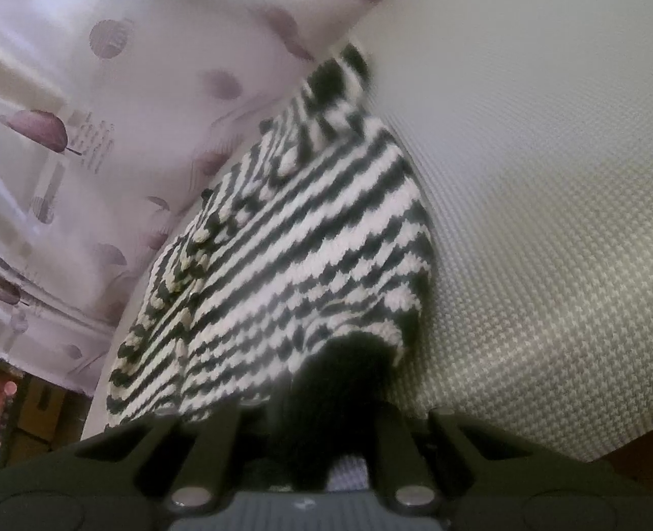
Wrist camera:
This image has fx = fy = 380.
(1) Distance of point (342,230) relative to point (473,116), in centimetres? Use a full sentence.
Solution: A straight line from point (473,116) to point (342,230) would be 10.1 cm long.
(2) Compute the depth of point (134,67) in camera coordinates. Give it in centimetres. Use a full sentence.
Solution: Point (134,67) is at a depth of 54.4 cm.
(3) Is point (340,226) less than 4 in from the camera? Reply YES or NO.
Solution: NO.
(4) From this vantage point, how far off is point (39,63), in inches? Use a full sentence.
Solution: The camera is separated from point (39,63) by 18.4 in.
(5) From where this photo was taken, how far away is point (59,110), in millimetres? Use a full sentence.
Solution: The range from the camera to point (59,110) is 525 mm.
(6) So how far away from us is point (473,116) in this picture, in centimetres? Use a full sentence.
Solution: From where the picture was taken, point (473,116) is about 18.9 cm away.
